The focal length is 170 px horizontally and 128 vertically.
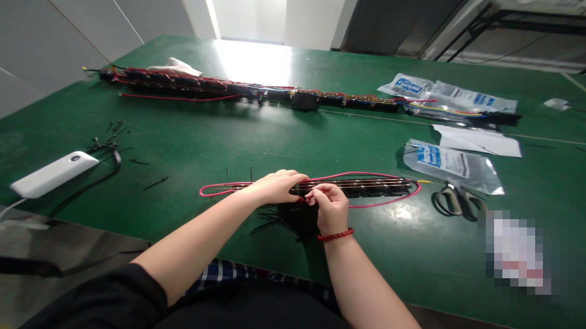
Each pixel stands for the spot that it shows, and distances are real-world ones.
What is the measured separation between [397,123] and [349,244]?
539mm

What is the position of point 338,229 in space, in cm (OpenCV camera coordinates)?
(7.6, 15.1, 30.5)

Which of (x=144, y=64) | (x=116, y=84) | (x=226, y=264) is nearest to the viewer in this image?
(x=226, y=264)

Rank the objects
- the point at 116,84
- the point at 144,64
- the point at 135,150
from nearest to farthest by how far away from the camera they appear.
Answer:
the point at 135,150 < the point at 116,84 < the point at 144,64

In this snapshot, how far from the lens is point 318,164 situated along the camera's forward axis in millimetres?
462

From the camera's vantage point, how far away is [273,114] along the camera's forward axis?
1.888 feet

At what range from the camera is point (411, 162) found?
1.573 feet

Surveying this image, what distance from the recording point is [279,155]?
0.470m

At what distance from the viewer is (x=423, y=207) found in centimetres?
42.2

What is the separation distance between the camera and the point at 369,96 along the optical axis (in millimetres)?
603

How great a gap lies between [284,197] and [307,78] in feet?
2.338

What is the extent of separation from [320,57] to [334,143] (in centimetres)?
69.2

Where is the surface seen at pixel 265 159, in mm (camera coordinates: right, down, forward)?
(-77, -19, 457)

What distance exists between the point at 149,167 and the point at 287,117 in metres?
0.459

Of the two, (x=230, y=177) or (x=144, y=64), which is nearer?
(x=230, y=177)

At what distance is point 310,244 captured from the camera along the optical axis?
13.49 inches

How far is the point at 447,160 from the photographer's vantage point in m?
0.472

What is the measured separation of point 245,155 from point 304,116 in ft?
0.928

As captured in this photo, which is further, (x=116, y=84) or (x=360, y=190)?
(x=116, y=84)

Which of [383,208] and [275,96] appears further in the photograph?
[275,96]

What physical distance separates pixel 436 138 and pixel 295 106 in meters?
0.466

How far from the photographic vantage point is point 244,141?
1.608ft

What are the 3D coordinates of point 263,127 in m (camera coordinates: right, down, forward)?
(-0.100, -0.164, 0.533)
